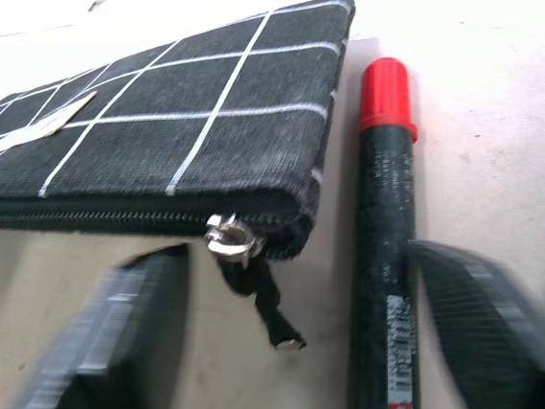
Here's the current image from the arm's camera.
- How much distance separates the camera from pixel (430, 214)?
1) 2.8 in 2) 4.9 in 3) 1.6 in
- 2
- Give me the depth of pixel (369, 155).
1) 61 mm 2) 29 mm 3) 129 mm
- 3
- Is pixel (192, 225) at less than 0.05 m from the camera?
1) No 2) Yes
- 1
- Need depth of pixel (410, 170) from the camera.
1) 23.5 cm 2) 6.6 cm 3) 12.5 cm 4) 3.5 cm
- 3
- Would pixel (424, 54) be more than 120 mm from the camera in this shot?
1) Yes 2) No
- 1
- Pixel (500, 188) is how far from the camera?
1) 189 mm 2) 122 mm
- 2
